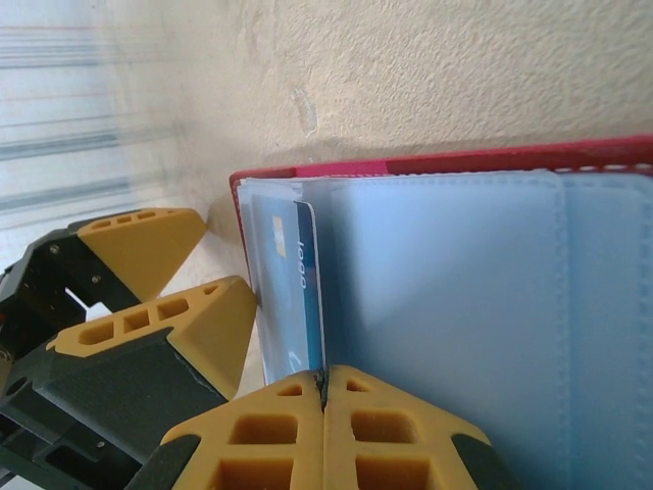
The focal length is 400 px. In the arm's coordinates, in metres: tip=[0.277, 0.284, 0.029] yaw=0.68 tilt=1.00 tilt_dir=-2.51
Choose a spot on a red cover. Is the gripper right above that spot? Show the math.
Red cover: pixel (622, 153)
Where the gripper would land: (371, 366)
Offset right in the image ≈ 0.039 m
Offset up in the image ≈ 0.060 m
Image right, in the arm's axes = (cos(yaw), sin(yaw)) = (cos(0.68), sin(0.68)) = (0.778, 0.629)
Image up, in the arm's axes = (-sin(yaw), cos(yaw)) = (-0.629, 0.778)
Move = offset right · image right + offset up · image up = 0.039 · (0.778, 0.629) + 0.060 · (-0.629, 0.778) = (-0.007, 0.071) m
Goal = tip + move = (0.277, 0.284) + (-0.007, 0.071) = (0.270, 0.355) m
Distance to move = √((-0.007)² + 0.071²) = 0.071 m
Lined up (within 0.02 m)? 0.071 ≥ 0.02, so no
